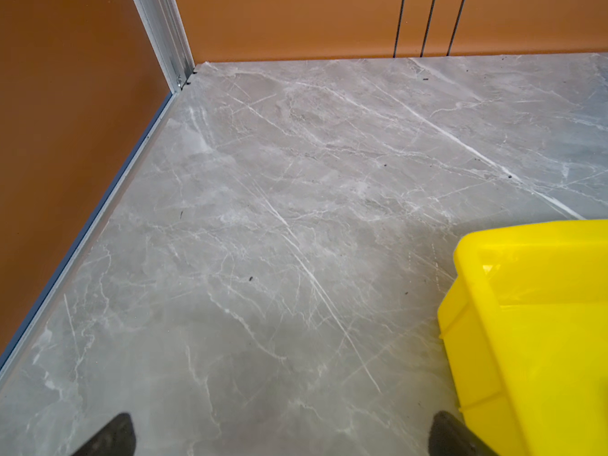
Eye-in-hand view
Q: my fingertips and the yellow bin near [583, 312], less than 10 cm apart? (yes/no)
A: no
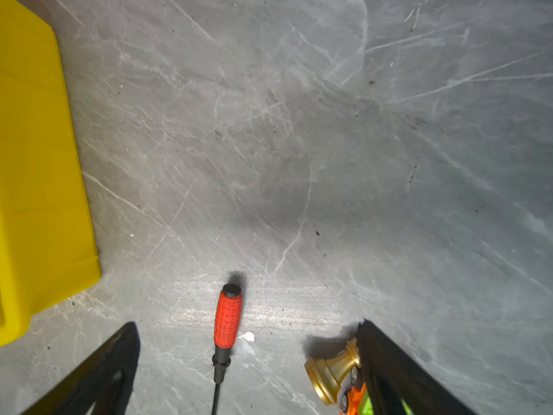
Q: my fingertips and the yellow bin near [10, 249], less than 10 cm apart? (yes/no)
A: no
